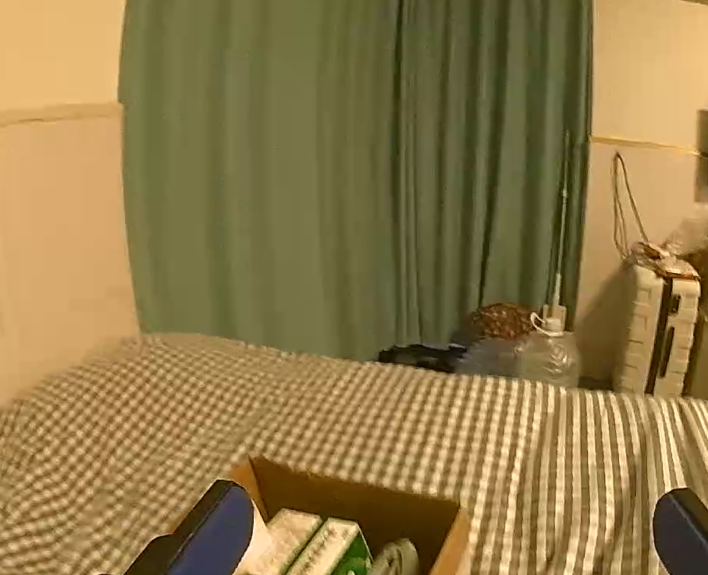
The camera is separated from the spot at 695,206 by 67 inches.
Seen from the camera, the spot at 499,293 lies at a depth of 88 inches.
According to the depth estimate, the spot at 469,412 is 24 inches from the camera.
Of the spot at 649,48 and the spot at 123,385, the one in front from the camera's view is the spot at 123,385.
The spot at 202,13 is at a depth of 42 inches.
